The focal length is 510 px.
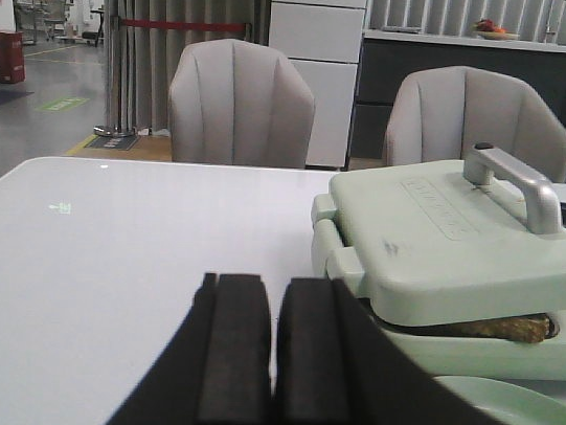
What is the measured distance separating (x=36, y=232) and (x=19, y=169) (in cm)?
25.3

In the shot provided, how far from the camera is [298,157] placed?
173.1 cm

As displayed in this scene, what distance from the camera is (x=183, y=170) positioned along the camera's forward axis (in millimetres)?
865

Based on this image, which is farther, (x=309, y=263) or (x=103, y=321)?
(x=309, y=263)

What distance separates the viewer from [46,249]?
567 millimetres

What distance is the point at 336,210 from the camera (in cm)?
50.9

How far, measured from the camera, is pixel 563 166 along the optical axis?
50.99 inches

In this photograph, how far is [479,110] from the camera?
139.8 centimetres

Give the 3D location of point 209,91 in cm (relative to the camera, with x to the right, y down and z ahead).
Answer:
(-24.2, -39.9, 167.9)

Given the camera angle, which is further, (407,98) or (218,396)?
(407,98)

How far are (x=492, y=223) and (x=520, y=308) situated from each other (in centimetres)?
8.3

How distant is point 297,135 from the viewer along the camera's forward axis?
1711mm

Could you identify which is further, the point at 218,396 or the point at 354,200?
the point at 354,200

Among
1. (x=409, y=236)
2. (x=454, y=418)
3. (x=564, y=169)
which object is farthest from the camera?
(x=564, y=169)

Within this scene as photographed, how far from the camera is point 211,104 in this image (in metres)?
1.690

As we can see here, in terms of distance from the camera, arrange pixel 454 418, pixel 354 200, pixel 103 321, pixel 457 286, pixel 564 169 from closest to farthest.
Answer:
pixel 454 418 → pixel 457 286 → pixel 103 321 → pixel 354 200 → pixel 564 169

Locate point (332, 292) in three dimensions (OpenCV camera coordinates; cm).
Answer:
(1.0, 1.7, 11.0)

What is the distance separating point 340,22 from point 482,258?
3016mm

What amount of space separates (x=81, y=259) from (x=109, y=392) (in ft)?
0.707

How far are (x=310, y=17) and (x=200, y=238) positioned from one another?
2.803 metres

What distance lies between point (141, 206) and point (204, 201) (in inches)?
3.51

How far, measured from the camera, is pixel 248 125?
1.752 meters

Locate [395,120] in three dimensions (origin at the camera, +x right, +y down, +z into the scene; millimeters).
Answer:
(292, -237, 1323)
